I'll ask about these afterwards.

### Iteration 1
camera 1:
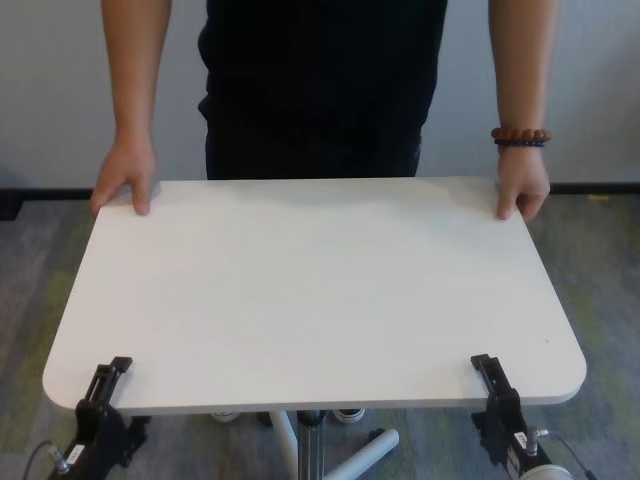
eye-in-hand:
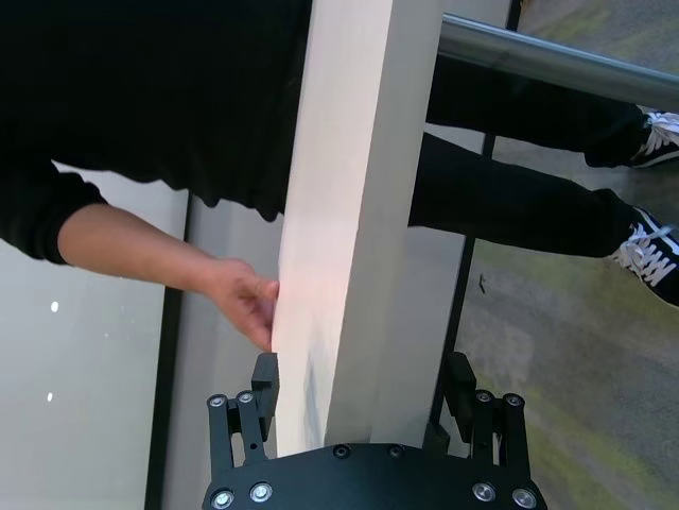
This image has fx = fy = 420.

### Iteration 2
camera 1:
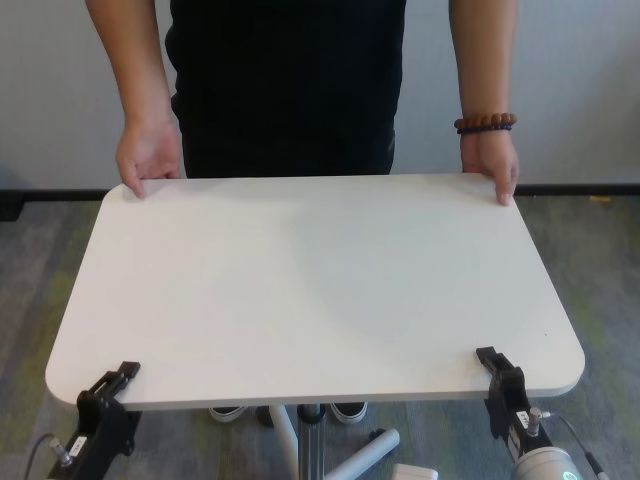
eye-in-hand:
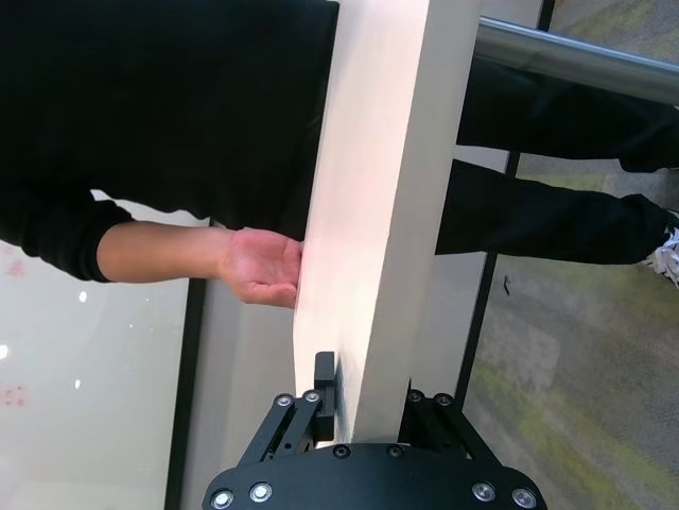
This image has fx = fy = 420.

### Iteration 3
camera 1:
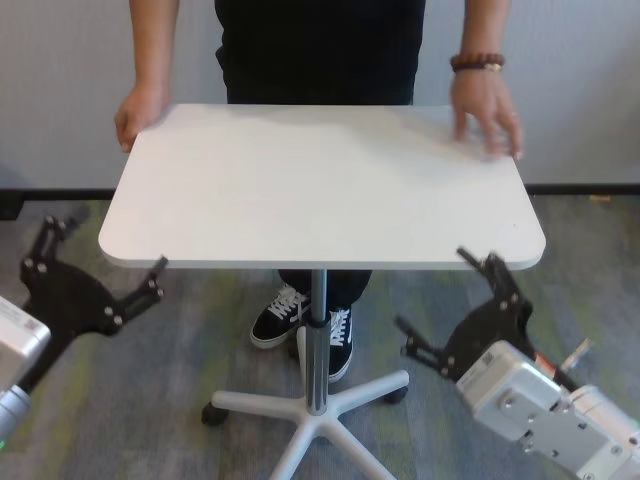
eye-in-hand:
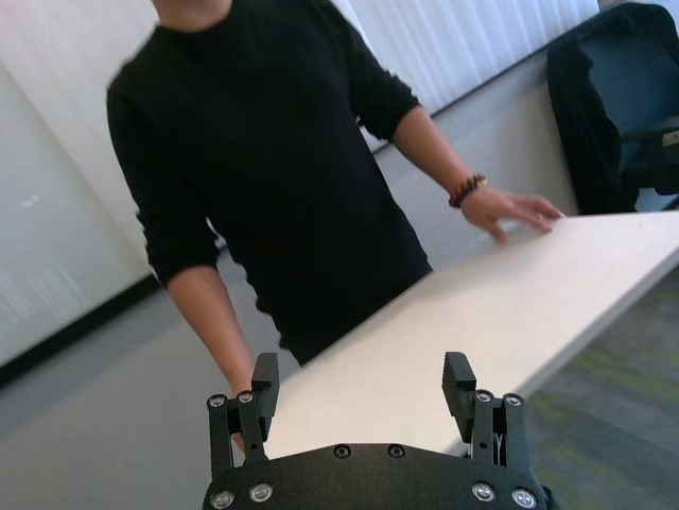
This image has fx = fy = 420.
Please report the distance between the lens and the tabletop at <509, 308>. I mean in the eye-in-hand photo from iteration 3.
Roughly 0.56 metres
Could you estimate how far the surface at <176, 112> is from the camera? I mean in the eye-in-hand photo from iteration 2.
Roughly 0.53 metres
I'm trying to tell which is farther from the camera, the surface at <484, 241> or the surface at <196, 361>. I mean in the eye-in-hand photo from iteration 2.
The surface at <196, 361>
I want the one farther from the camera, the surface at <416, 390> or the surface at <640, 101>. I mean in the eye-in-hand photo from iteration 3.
The surface at <640, 101>
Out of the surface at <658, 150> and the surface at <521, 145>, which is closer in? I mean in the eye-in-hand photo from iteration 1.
The surface at <658, 150>
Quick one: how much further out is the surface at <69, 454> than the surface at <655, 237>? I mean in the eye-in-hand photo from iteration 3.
Roughly 0.72 metres
